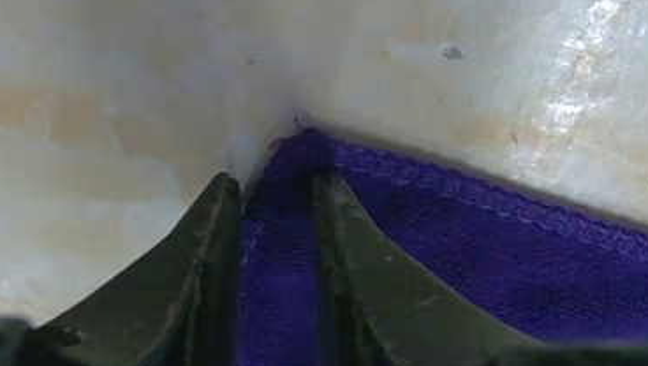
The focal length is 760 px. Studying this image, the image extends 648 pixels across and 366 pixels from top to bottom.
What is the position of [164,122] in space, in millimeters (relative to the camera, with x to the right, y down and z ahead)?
(-30, -12, 143)

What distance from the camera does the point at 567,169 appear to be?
151 millimetres

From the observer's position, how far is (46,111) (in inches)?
5.55

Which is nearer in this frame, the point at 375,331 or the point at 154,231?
the point at 375,331

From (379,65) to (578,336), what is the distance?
0.077 m

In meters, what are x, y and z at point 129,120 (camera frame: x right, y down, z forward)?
(-0.037, -0.012, 0.143)

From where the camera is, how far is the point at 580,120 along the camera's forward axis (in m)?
0.144

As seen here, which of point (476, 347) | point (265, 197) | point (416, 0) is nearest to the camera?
point (476, 347)

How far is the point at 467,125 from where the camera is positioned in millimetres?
144

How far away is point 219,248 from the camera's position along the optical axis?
0.106 meters

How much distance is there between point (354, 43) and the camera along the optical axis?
0.439 ft

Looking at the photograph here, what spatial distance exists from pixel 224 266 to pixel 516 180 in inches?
2.78

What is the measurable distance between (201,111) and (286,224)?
0.029m

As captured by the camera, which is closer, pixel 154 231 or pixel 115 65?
pixel 115 65

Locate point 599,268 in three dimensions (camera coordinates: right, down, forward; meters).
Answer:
(0.056, 0.017, 0.161)

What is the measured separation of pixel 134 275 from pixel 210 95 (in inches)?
2.09

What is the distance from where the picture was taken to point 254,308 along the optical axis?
165 mm

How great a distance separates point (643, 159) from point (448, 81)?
42mm

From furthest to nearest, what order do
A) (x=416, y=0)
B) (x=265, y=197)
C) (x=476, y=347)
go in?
(x=265, y=197), (x=416, y=0), (x=476, y=347)

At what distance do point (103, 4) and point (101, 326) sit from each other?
7.1cm

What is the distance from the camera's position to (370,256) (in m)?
0.103

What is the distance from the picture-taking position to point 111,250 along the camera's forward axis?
0.161 metres

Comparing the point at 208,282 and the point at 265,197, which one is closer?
the point at 208,282
